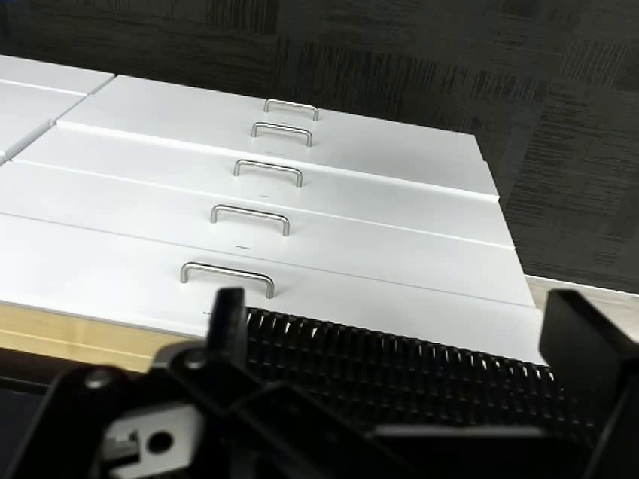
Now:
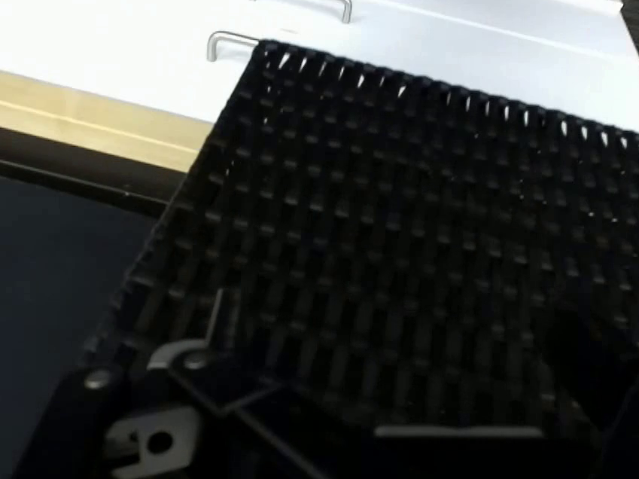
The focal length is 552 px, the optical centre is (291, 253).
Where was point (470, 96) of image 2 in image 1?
[358, 331]
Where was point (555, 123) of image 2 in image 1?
[413, 347]
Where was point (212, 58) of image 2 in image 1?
[184, 280]
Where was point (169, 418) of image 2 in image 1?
on the gripper
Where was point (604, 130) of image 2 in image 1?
[446, 349]
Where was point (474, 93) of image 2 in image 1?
[362, 328]
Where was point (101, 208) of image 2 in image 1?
hidden
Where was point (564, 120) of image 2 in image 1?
[420, 344]
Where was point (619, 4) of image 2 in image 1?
[496, 195]
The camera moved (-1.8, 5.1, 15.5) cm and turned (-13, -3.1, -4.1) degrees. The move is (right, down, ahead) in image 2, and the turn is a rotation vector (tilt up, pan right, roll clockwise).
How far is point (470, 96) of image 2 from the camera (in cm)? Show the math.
Match in image 1: (358, 331)
Lens distortion: small
Without the rotation = (358, 331) rotated by (13, 3.1, 4.1) degrees = (387, 211)
Parallax in y = 211 - 96 = 115 px
Pixels from centre = 211 - 253 = -42 px
Depth = (focal length * move down - pixels from centre * move ahead) / parallax = (552 * 5.1 - (-42) * 15.5) / 115 = (2815.2 - (-651)) / 115 = 3466.2 / 115 = 30.1 cm
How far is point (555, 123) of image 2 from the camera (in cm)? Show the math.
Match in image 1: (413, 347)
Lens distortion: small
Without the rotation = (413, 347) rotated by (13, 3.1, 4.1) degrees = (440, 231)
Parallax in x = 440 - 555 = -115 px
Pixels from centre = 440 - 291 = 149 px
Depth = (focal length * move right - pixels from centre * move ahead) / parallax = (552 * (-1.8) - 149 * 15.5) / (-115) = (-993.6 - 2309.5) / (-115) = -3303.1 / (-115) = 28.7 cm
